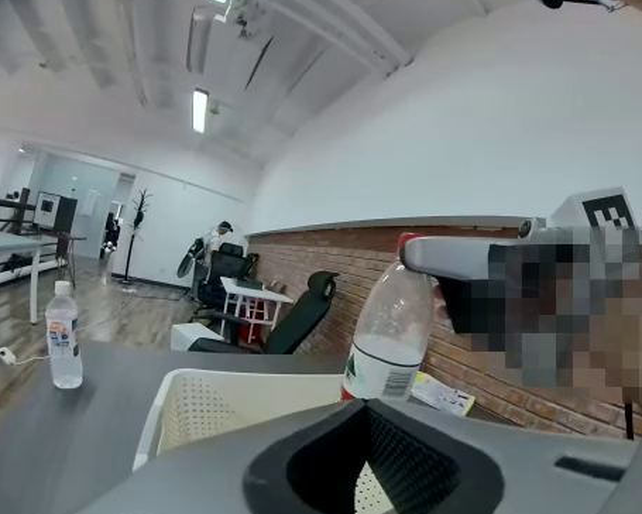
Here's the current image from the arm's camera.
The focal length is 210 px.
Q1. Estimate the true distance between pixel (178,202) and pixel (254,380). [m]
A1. 4.927 metres

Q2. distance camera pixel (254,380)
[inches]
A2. 11.9 inches

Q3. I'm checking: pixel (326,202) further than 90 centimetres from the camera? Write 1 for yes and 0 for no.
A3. 1

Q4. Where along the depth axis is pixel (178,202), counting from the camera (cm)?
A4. 413.3 centimetres

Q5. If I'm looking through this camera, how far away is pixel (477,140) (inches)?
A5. 28.0 inches

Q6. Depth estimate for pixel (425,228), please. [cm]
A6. 97.5 centimetres

